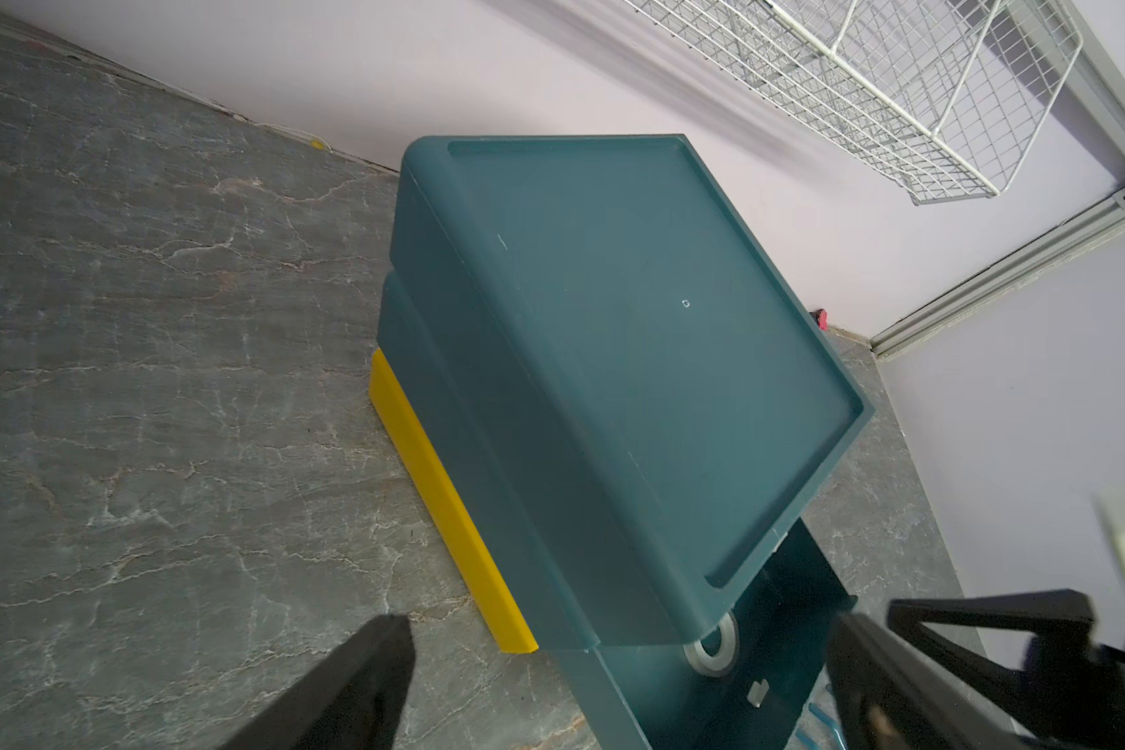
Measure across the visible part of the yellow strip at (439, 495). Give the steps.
Physical span: about 19.7 cm
Endpoints: (371, 366), (521, 652)
Span in pixels = sqrt((521 - 371)^2 + (652 - 366)^2) = 323 px
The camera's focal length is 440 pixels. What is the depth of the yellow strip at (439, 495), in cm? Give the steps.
Depth = focal length * physical span / span in pixels = 440 * 19.7 / 323 = 26.8 cm
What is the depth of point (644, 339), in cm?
19.2
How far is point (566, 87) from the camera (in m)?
0.42
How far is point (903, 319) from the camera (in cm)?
81.9
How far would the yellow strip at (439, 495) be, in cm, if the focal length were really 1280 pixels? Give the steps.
Depth = focal length * physical span / span in pixels = 1280 * 19.7 / 323 = 78.1 cm
